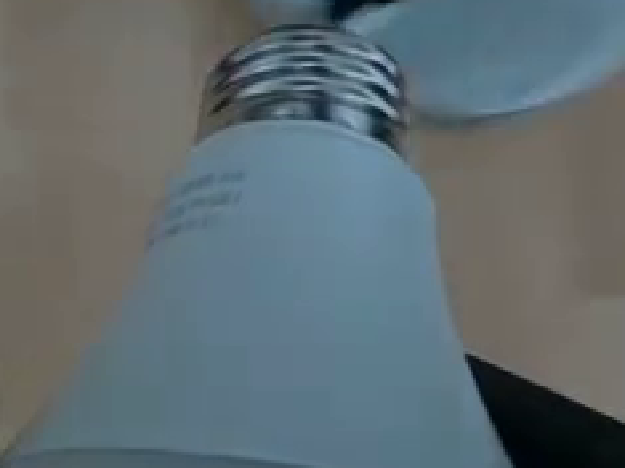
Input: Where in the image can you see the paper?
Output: not in frame
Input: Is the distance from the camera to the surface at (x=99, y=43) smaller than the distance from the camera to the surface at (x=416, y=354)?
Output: no
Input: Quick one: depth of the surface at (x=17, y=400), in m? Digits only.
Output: 0.181
